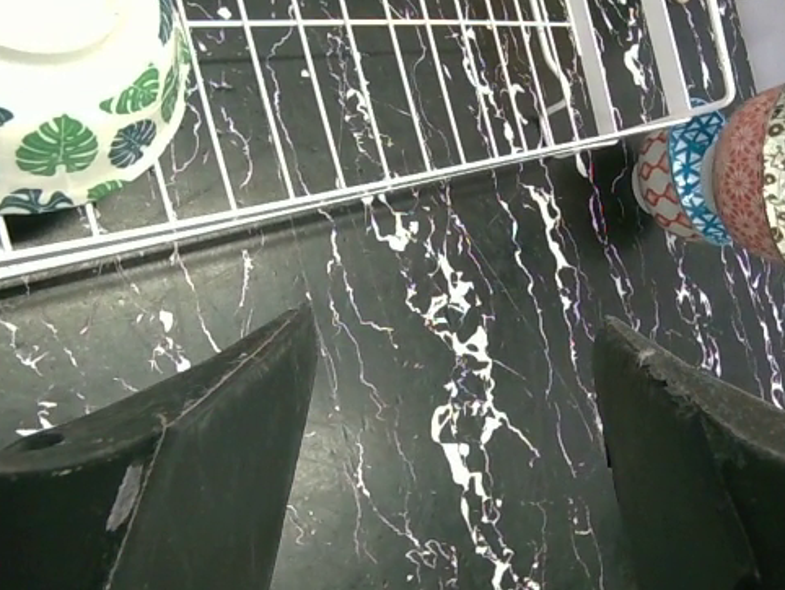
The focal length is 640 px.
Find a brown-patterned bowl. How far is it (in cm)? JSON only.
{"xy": [784, 127], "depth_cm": 41.9}
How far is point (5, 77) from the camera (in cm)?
17.1
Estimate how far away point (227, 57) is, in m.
0.32
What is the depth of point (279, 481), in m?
0.12
